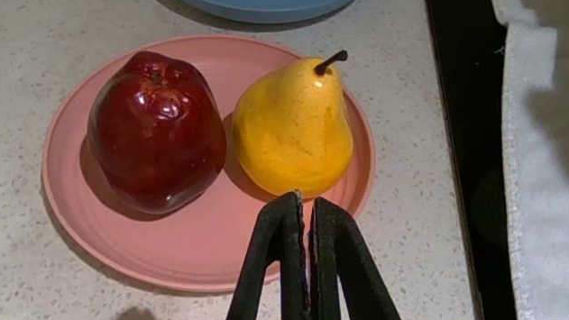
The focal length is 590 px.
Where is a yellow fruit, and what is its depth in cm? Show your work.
Position in the image: (289, 119)
Endpoints: (234, 130), (347, 122)
Size in the image = √((347 - 234)² + (130 - 122)²) = 113 px
Real size ≈ 6.3 cm
Distance from the camera = focal length × real size / size in the image = 590 × 6.3 / 113 = 32.9 cm
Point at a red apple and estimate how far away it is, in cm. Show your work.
Position in the image: (157, 141)
Endpoints: (121, 69), (194, 197)
Size in the image = √((194 - 121)² + (197 - 69)²) = 147 px
Real size ≈ 7.8 cm
Distance from the camera = focal length × real size / size in the image = 590 × 7.8 / 147 = 31.3 cm
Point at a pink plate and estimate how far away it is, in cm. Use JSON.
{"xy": [178, 251], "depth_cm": 33.6}
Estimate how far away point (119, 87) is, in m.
0.288
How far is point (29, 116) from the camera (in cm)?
39.5
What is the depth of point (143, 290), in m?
0.329
